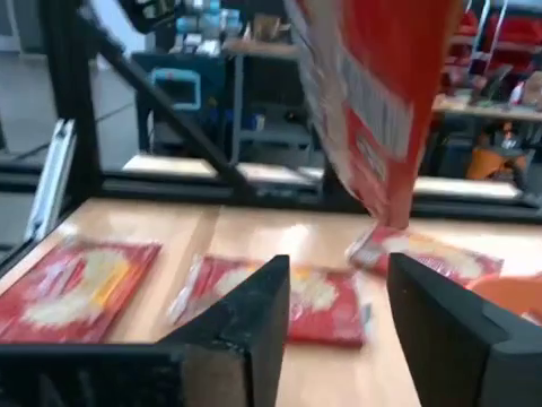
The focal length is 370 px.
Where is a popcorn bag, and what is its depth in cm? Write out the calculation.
Location: (462, 265)
Edges: (351, 245), (499, 272)
Size in pixels = √((499 − 351)² + (272 − 245)²) = 150 px
Physical size ≈ 16.7 cm
Depth = focal length × physical size / size in pixels = 370 × 16.7 / 150 = 41.2 cm
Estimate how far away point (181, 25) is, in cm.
217.8
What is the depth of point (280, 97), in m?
2.957
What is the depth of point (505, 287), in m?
0.207
